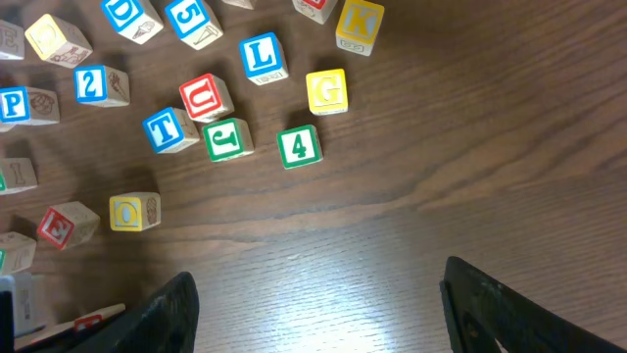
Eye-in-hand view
The cube seen at (62,47) right or left of gripper?
Left.
Tell me whether the block seen at (360,39) is left or right of the cube seen at (62,47) in the image.
Right.
Assess: does a 300 mm forward motion of the gripper leave the fingertips short of the cube seen at (62,47)? Return a boolean.
False
If the gripper moves 94 mm straight forward, do its fingertips overshoot the position level with the block seen at (360,39)? Return a boolean.
False
